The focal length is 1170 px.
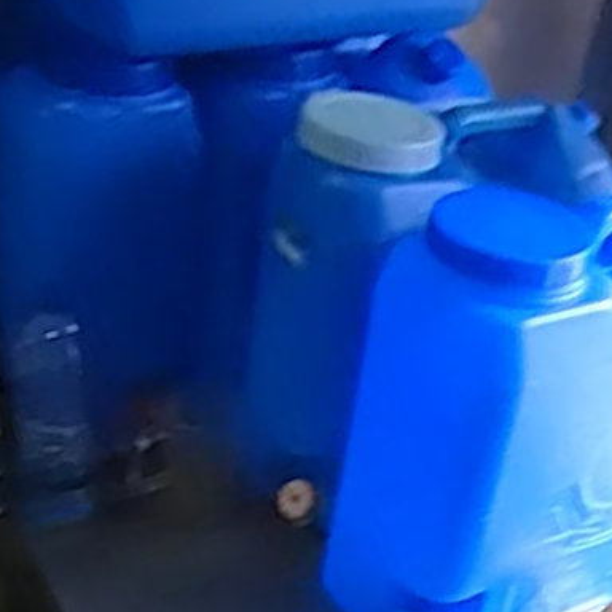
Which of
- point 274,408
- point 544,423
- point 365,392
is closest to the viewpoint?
point 544,423

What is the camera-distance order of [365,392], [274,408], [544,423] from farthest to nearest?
[274,408] → [365,392] → [544,423]

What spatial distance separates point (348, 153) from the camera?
1026 millimetres

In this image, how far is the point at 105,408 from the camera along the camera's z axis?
3.747 ft

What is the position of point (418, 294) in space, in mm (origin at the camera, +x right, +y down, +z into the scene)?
(89, -8, 930)

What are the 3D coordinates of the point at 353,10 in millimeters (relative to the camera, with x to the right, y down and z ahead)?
(43, -269, 1121)

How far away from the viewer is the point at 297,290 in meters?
1.090

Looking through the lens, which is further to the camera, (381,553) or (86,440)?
(86,440)

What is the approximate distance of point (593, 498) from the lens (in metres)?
0.972

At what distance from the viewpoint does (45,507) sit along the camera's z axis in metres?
1.109

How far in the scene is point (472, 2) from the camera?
1219mm

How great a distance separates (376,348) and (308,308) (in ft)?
0.371

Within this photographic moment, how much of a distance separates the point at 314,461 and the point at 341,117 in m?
0.341

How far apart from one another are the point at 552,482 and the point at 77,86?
1.805 ft

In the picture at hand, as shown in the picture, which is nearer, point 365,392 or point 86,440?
point 365,392

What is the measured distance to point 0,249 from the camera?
1.179 m

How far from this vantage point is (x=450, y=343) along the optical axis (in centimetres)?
90.1

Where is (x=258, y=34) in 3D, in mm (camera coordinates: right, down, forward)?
(-43, -244, 1103)

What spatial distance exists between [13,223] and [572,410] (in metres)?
0.580

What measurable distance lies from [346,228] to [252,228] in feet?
0.387

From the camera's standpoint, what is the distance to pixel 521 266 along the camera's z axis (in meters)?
0.855

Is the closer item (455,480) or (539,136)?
(455,480)

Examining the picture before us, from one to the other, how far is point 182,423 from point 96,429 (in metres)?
0.086
